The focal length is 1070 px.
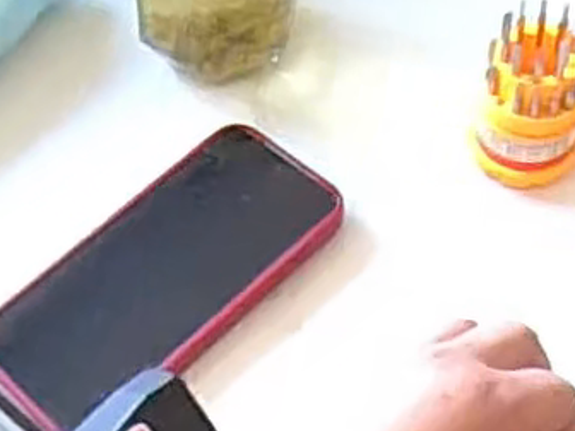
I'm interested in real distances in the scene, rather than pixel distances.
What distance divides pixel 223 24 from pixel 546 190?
17.8 centimetres

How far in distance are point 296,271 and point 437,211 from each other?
0.074m

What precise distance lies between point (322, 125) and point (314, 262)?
7.8 cm

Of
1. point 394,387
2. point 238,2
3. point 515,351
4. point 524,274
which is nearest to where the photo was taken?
point 515,351

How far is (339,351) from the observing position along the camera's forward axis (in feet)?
1.463

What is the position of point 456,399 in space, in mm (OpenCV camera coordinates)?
(56, 61, 356)

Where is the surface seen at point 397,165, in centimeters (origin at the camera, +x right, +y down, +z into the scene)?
(5.2, -2.4, 51.0)

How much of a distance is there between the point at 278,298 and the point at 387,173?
86 millimetres

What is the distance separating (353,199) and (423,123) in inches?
2.17

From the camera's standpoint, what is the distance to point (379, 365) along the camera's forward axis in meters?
0.442

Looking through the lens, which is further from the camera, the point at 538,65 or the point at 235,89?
the point at 235,89

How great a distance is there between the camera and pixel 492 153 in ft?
1.614

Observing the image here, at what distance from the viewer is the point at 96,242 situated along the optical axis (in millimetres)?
480

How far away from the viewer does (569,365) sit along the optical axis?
0.446 m

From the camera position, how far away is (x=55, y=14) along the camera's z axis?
57.4 centimetres

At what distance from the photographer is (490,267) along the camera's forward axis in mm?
482

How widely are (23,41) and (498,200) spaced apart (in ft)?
0.858

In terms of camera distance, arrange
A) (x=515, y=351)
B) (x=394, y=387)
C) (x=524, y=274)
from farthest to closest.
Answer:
1. (x=524, y=274)
2. (x=394, y=387)
3. (x=515, y=351)

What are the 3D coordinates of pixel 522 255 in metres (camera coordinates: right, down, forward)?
(0.106, 0.018, 0.485)

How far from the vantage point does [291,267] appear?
47.2cm

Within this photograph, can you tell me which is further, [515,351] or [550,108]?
[550,108]

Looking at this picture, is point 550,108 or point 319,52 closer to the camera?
point 550,108

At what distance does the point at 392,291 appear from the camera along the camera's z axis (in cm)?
47.1
